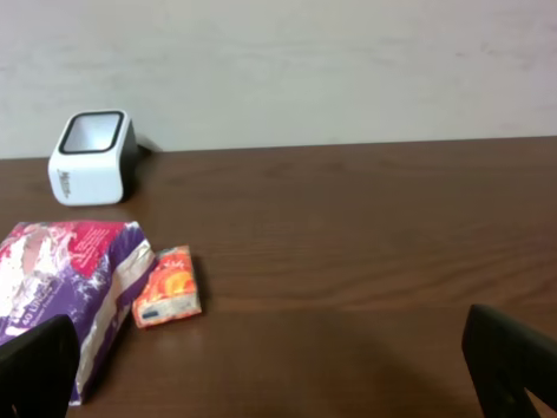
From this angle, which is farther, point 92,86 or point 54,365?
point 92,86

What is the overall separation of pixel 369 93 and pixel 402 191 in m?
0.18

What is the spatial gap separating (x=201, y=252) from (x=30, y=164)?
0.39m

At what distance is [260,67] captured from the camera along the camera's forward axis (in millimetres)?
545

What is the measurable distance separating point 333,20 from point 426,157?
23.2 cm

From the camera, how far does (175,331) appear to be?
30.3cm

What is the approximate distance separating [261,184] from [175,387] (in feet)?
0.96

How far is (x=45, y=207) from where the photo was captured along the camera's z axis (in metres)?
0.47

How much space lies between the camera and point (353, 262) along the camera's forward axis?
0.37 m

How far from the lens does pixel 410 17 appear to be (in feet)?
1.70

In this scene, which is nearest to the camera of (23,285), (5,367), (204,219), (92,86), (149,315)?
(5,367)

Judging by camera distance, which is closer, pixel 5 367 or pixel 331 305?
pixel 5 367

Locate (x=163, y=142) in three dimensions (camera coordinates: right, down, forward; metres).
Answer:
(-0.183, -0.106, 0.602)

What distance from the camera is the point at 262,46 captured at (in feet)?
1.74

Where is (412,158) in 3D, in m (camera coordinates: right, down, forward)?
(0.192, -0.072, 0.558)

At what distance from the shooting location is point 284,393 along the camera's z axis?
0.26 metres

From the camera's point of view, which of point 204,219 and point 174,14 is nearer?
point 204,219

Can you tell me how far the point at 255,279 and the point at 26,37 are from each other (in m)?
0.48

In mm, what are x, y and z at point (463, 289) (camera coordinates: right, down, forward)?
(158, 69, 334)

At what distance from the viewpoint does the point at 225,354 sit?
0.931 feet

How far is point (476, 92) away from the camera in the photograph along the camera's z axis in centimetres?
57.5

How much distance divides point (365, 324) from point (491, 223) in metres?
0.21

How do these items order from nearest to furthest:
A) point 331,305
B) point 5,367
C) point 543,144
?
point 5,367 → point 331,305 → point 543,144
